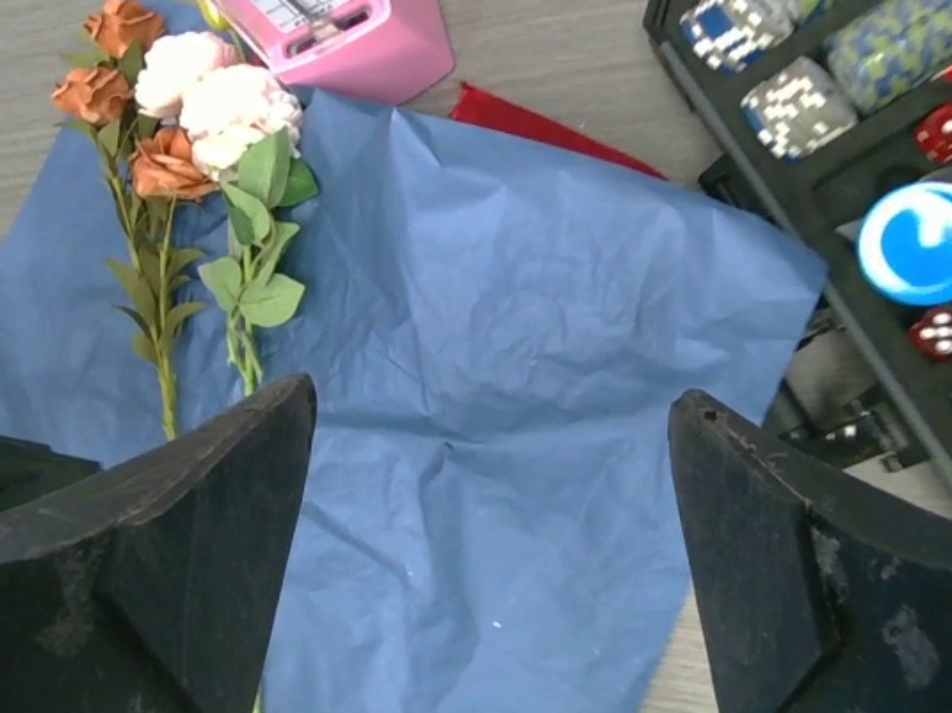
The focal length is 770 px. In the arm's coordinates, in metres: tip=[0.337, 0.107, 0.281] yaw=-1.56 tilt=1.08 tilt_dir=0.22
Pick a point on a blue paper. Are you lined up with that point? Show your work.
Blue paper: at (543, 290)
Where the gripper would land if lowered vertically: (684, 427)
Gap right in the image ≈ -0.058 m
Gap up in the image ≈ 0.066 m
Image right, in the arm's axes = (cos(yaw), sin(yaw)) = (cos(-1.56), sin(-1.56)) = (0.011, -1.000)
Image up, in the arm's axes = (-sin(yaw), cos(yaw)) = (1.000, 0.011)
Move = gap right × image right + gap up × image up = -0.058 × (0.011, -1.000) + 0.066 × (1.000, 0.011) = (0.065, 0.059) m
Goal = tip + move = (0.337, 0.107) + (0.065, 0.059) = (0.402, 0.166) m
Length of the move = √(0.065² + 0.059²) = 0.088 m
Lined up (within 0.02 m)? 0.088 ≥ 0.02, so no
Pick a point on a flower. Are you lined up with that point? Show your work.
Flower: at (191, 54)
Where the gripper would land if lowered vertically: (684, 427)
Gap right in the image ≈ -0.286 m
Gap up in the image ≈ 0.228 m
Image right, in the arm's axes = (cos(yaw), sin(yaw)) = (cos(-1.56), sin(-1.56)) = (0.011, -1.000)
Image up, in the arm's axes = (-sin(yaw), cos(yaw)) = (1.000, 0.011)
Move = gap right × image right + gap up × image up = -0.286 × (0.011, -1.000) + 0.228 × (1.000, 0.011) = (0.225, 0.289) m
Goal = tip + move = (0.337, 0.107) + (0.225, 0.289) = (0.562, 0.396) m
Length of the move = √(0.225² + 0.289²) = 0.366 m
Lined up (within 0.02 m)? 0.366 ≥ 0.02, so no
